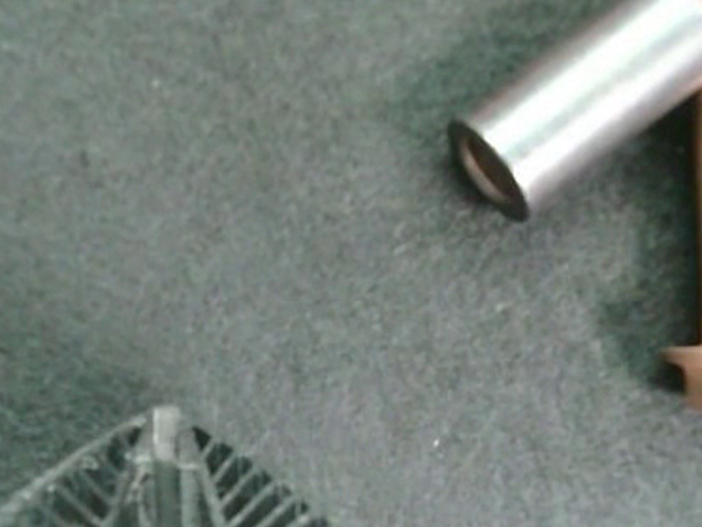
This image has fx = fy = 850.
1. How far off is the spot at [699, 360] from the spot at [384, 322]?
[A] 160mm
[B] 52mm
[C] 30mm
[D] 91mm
B
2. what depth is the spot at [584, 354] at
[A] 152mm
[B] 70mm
A
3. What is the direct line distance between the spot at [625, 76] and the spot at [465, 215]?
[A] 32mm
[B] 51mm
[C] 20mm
A
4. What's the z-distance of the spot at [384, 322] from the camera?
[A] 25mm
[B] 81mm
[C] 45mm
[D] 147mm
D
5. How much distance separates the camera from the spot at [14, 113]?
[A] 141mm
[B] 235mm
A
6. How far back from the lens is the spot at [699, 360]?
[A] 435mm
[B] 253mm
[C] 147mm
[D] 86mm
C
